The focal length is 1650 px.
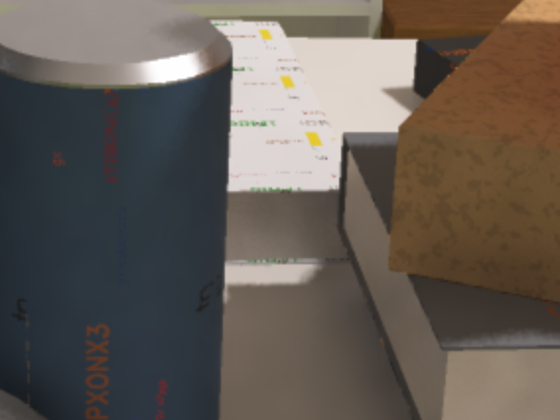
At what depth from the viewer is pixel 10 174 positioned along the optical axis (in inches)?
16.05

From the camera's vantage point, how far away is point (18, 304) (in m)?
0.420

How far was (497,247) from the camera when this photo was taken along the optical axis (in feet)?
1.429

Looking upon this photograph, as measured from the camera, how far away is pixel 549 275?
0.433 meters

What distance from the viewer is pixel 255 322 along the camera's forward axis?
544 mm
